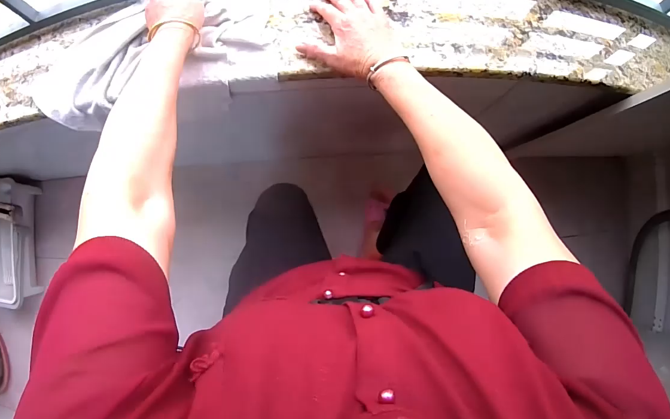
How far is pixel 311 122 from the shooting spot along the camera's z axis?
3.169 ft

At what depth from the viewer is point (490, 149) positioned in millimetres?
333

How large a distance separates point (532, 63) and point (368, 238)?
637mm

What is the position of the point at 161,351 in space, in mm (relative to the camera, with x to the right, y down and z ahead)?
(-96, 82, 182)

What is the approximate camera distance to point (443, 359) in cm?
20.4

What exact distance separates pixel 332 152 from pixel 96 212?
0.832 m

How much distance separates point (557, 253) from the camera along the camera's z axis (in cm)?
26.5

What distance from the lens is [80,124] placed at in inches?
17.92

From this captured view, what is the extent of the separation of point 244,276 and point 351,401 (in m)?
0.469

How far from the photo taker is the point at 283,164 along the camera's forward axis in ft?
3.370

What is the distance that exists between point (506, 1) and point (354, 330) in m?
0.529

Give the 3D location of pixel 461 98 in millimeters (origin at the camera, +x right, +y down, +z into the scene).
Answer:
(280, -233, 744)

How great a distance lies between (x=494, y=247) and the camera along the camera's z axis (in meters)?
0.297

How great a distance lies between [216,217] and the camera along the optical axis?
3.426 feet

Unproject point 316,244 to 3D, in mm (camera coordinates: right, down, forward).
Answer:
(-34, 64, 679)

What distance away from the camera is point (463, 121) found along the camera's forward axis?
35.4cm

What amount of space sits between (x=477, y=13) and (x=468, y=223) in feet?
1.097
